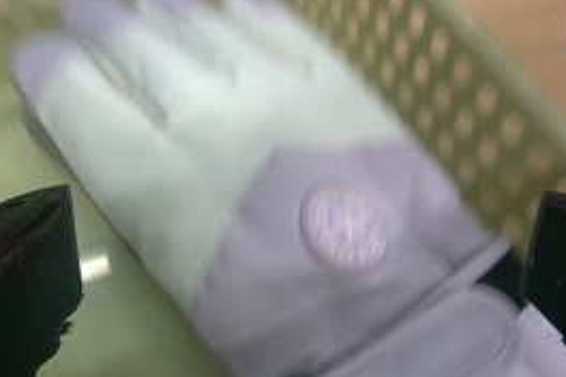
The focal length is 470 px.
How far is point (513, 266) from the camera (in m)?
0.150
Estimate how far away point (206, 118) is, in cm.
14.9
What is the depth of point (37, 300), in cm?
7.2
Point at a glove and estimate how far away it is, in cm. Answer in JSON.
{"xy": [281, 202], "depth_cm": 13.9}
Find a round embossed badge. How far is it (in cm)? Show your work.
Location: (344, 230)
Edges: (310, 193), (378, 261)
Span in the image = sqrt((378 - 310)**2 + (261 - 193)**2) = 96 px
Actual span ~ 2.9 cm
Depth = focal length * actual span / span in the image = 470 * 2.9 / 96 = 14.2 cm
